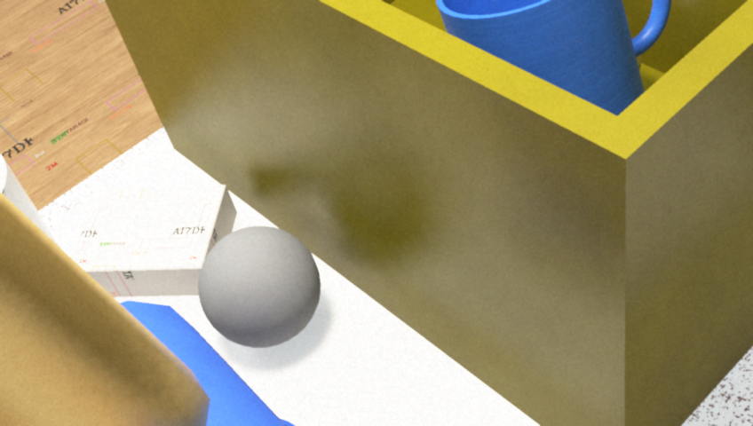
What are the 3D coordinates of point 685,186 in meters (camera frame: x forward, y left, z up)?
(0.344, -0.107, 0.009)

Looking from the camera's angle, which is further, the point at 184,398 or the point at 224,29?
the point at 224,29

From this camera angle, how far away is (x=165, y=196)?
2.010ft

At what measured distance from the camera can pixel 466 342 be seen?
49.6 cm

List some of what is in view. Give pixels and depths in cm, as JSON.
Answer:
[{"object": "box", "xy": [153, 238], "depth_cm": 59.0}]

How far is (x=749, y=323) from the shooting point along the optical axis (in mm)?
476

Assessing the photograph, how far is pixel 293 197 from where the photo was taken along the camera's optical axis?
21.92 inches

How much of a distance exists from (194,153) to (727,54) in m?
0.402

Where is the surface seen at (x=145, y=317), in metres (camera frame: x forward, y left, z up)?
(0.413, 0.097, -0.044)

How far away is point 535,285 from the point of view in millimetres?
400

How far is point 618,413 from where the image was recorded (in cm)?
41.6

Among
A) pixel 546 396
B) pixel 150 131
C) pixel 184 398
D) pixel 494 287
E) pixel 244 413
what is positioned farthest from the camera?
pixel 150 131

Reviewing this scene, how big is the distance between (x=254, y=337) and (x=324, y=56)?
17.4 cm

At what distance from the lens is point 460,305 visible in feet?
1.549

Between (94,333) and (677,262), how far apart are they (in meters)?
0.212

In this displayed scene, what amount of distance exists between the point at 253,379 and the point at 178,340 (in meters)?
0.139

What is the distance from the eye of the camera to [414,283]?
1.639 feet
